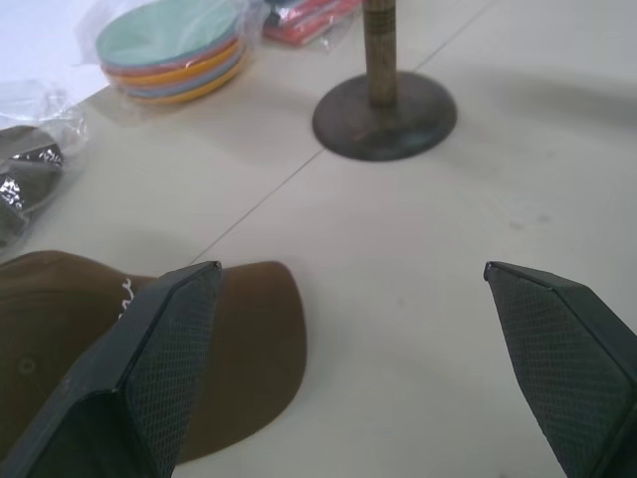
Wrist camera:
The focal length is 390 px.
The image puts the point at <156, 91> at a depth of 49.0 centimetres.
From where the picture was taken, the point at <362, 105> is about 41.9 centimetres away.
Measured in 3D, the distance from the point at <156, 91> to the point at <410, 70> is 31.4 centimetres.
